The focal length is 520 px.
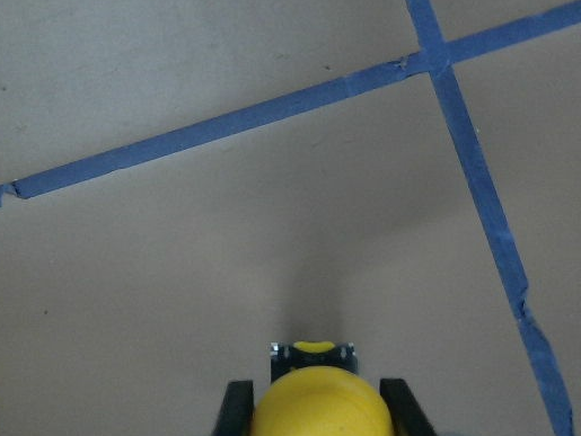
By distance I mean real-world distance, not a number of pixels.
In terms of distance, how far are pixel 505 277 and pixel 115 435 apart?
0.179 metres

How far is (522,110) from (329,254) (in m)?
0.102

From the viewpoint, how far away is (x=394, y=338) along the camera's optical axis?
0.723 feet

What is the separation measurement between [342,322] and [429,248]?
48 mm

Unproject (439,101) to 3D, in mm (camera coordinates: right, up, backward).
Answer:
(64, 50, -230)

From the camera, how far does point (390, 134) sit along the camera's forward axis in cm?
23.0

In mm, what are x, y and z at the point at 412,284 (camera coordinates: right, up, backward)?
(51, -28, -222)

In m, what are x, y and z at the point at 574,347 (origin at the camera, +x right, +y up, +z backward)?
(0.115, -0.053, -0.215)

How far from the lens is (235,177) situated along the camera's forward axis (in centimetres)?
23.3

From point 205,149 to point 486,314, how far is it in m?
0.140

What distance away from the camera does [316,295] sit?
22.5 cm

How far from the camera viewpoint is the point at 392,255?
0.736 ft

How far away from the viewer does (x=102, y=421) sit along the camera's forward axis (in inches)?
8.88

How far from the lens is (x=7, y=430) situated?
0.748ft

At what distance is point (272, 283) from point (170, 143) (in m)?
0.078

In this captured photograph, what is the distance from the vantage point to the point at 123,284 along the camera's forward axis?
231mm

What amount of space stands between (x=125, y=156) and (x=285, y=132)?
0.074 metres

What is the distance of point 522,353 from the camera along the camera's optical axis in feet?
0.709

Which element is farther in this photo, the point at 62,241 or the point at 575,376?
the point at 62,241
